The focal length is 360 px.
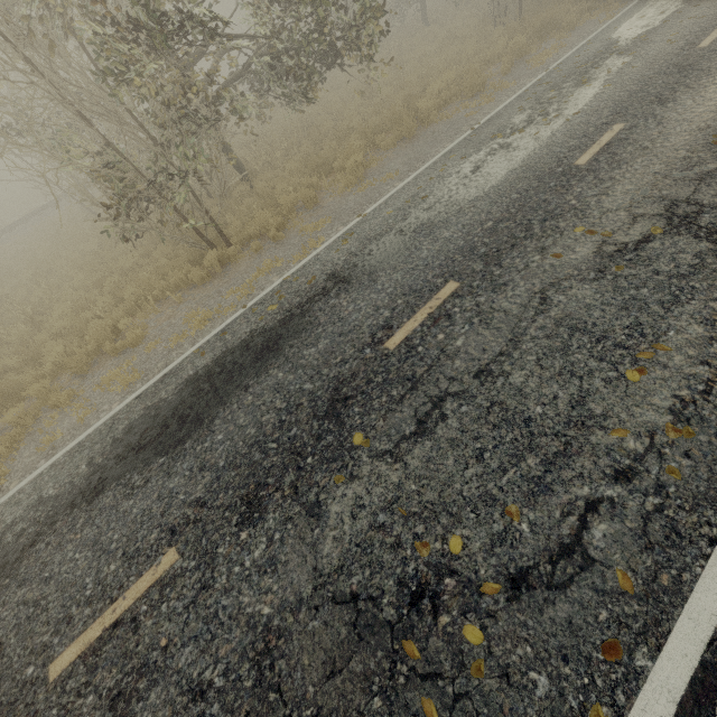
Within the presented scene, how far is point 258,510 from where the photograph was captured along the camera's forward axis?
3.98 meters

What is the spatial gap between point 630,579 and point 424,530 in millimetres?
1545

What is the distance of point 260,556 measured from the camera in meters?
3.63

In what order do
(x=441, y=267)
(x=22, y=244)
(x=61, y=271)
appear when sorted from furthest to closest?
(x=22, y=244) > (x=61, y=271) > (x=441, y=267)

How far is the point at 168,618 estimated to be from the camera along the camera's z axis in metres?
3.52

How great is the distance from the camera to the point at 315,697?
2777mm

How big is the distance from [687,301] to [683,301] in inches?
1.1

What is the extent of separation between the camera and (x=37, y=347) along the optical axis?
9.34 meters

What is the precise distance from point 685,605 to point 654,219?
468 centimetres

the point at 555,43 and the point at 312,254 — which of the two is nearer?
the point at 312,254

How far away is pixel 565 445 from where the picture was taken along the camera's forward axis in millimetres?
3385

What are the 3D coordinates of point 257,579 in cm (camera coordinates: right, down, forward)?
(-99, 215, 349)

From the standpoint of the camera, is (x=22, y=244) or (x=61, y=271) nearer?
(x=61, y=271)

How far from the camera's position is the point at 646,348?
3738mm

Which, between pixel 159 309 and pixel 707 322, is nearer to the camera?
pixel 707 322

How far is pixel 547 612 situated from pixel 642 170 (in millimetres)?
6438

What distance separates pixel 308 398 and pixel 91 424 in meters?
4.72

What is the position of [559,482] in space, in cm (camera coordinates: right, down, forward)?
(180, 111, 320)

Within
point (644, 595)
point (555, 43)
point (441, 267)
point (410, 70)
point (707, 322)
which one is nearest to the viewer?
point (644, 595)

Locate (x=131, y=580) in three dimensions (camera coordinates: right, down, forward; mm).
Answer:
(-2488, 2439, 3932)

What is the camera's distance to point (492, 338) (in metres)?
4.45

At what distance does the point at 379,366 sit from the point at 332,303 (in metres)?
1.90

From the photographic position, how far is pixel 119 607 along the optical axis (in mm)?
3770
